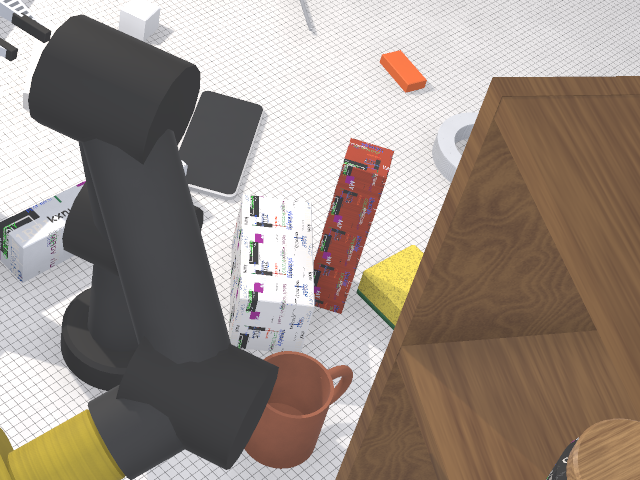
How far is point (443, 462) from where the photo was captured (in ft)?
2.616

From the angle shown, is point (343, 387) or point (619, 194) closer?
point (619, 194)

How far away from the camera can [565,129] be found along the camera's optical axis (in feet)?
2.236

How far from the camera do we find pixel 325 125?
1.385 metres

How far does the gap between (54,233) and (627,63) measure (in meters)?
0.826

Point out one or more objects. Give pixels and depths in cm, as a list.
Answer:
- box [271,274]: 111.7 cm

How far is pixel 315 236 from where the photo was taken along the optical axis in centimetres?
126.3

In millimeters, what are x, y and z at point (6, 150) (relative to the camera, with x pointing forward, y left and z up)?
(1258, 325, 93)

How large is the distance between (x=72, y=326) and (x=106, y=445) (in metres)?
0.282

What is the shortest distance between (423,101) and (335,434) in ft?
1.644

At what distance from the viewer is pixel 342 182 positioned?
1076 mm

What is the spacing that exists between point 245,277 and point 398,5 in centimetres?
59.9

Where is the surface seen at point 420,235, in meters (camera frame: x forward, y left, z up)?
(1.295, -0.107, 0.005)

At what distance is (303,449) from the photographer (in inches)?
41.39

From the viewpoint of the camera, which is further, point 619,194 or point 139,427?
point 139,427

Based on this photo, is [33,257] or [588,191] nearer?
[588,191]

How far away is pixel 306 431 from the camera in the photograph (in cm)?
102.8

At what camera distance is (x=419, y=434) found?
959 mm
